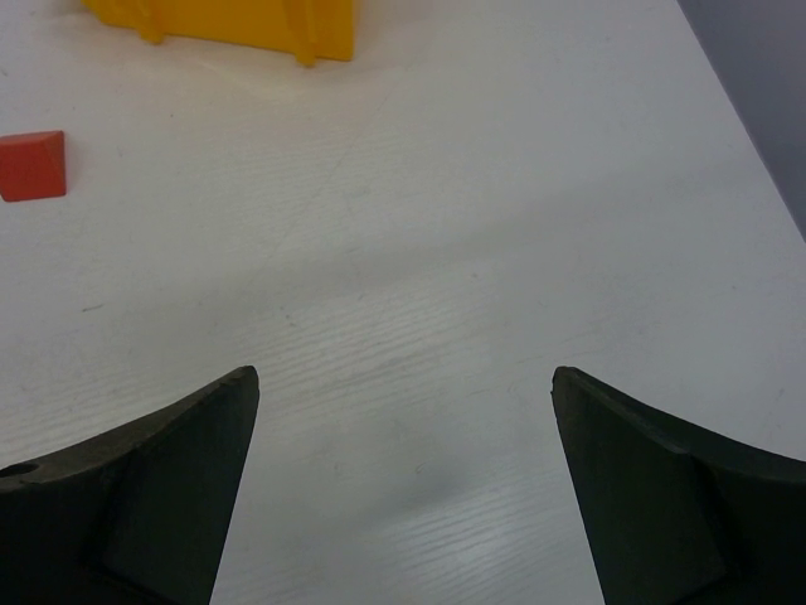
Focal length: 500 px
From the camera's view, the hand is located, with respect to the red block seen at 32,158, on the right.
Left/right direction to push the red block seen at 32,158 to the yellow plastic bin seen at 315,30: right.
